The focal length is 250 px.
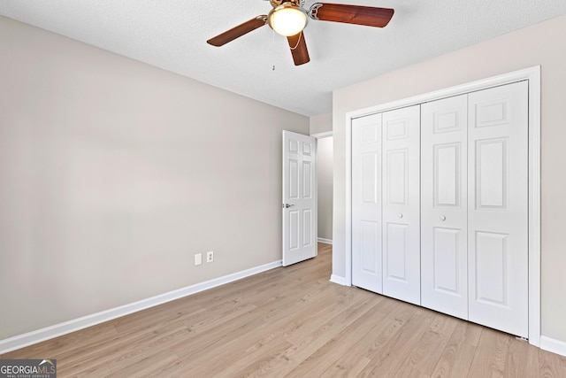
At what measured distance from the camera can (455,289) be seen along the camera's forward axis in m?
2.34

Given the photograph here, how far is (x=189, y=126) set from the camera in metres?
2.88

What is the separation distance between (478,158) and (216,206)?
2782mm

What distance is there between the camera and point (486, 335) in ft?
6.73

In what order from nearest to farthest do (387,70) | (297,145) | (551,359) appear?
(551,359) < (387,70) < (297,145)

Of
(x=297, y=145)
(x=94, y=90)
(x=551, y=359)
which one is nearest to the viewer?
(x=551, y=359)

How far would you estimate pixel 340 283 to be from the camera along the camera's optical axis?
3.14 m

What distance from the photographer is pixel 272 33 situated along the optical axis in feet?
6.68

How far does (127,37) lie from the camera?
212 cm

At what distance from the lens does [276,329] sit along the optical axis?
2.15 meters

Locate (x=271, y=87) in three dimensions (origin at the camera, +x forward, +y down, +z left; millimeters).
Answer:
(3145, -1285, 151)

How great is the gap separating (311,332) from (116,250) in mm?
1944

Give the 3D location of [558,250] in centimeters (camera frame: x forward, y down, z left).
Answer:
(185, 45, -205)

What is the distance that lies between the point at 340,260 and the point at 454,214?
1.40m

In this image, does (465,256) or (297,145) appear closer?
(465,256)

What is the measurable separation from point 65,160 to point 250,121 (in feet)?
6.88

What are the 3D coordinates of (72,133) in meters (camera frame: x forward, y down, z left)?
(2.14, -0.48, 1.81)

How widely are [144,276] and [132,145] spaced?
52.3 inches

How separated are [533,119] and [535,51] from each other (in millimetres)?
544

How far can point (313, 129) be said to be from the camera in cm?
445

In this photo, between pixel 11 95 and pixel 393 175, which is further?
pixel 393 175

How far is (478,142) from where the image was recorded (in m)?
2.20
